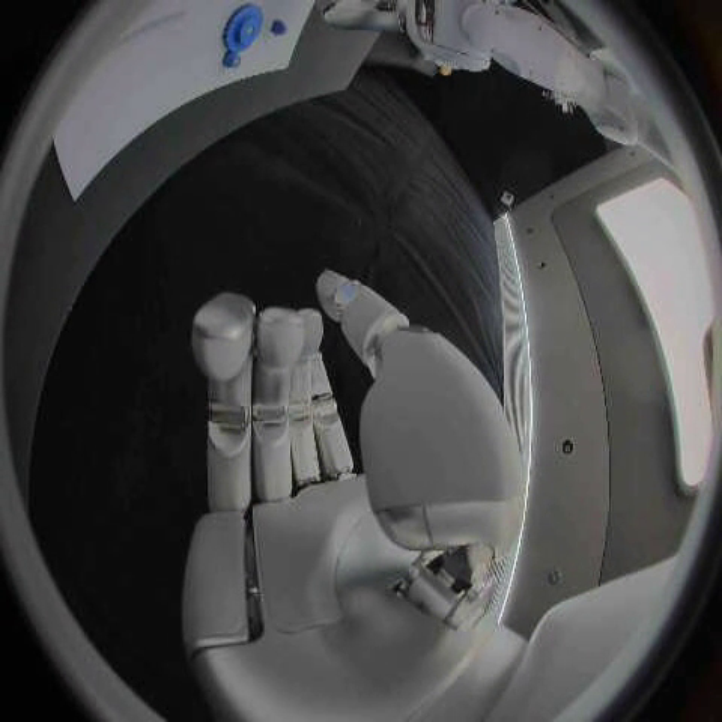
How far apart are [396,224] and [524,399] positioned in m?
1.355

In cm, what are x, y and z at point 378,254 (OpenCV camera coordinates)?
(9.4, -35.2, 79.0)

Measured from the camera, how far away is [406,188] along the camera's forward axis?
100.3cm

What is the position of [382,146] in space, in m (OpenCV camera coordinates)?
(0.167, -1.052, 0.965)

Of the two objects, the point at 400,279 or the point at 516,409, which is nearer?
the point at 400,279

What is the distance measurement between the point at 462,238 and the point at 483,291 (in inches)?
14.01

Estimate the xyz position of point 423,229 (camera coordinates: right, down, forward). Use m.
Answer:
(0.381, -0.591, 1.006)

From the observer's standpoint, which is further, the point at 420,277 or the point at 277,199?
the point at 420,277

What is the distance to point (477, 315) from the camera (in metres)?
1.177

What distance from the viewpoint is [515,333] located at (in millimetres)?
1318

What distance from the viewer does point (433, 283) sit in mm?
964

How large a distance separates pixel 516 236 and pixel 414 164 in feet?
4.899

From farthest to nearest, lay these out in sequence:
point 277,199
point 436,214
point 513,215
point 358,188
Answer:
point 513,215 → point 436,214 → point 358,188 → point 277,199

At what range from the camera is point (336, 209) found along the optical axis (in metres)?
0.703

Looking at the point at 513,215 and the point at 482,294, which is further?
the point at 513,215

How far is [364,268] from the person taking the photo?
2.428ft

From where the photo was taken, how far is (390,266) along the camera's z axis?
0.815m

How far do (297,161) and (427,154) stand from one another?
1349mm

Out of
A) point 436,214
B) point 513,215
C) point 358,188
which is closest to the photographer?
point 358,188

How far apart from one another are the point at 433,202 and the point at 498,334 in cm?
92.2

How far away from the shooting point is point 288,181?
1.962ft

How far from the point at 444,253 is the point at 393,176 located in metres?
0.471

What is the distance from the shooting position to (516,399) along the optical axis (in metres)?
1.170
